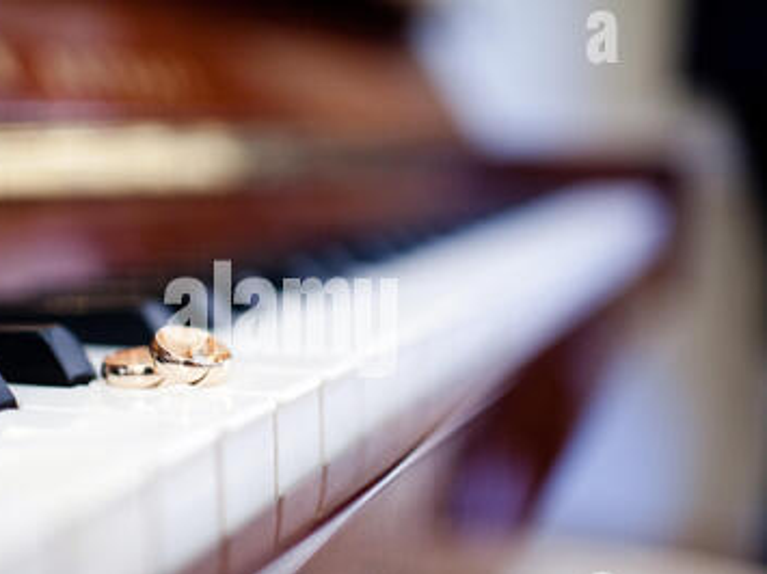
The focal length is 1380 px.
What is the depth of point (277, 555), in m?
0.347
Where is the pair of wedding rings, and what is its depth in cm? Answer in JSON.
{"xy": [169, 361], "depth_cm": 35.9}
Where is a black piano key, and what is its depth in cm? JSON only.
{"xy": [70, 316], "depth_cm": 43.0}
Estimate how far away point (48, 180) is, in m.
0.539
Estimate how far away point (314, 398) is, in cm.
36.0
